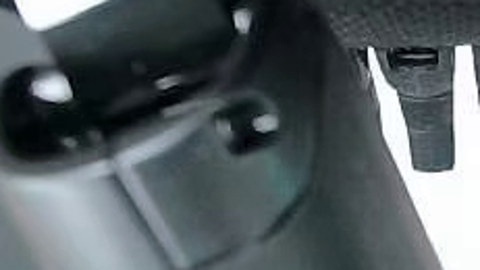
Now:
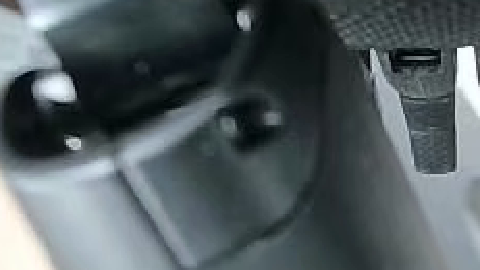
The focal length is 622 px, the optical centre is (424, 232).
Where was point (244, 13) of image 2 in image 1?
on the gripper
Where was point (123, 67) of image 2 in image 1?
on the gripper
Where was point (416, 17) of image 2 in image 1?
on the gripper
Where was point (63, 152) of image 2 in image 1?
on the gripper
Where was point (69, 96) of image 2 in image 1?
on the gripper
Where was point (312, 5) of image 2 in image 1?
on the gripper
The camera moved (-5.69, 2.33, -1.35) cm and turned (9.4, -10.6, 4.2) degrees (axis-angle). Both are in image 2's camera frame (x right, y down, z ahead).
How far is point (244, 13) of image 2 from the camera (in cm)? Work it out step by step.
Match in image 1: it moves with the camera, so can't triangulate
Estimated depth ≈ 5.6 cm
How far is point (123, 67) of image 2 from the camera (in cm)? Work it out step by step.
Match in image 1: it moves with the camera, so can't triangulate
Estimated depth ≈ 5.6 cm
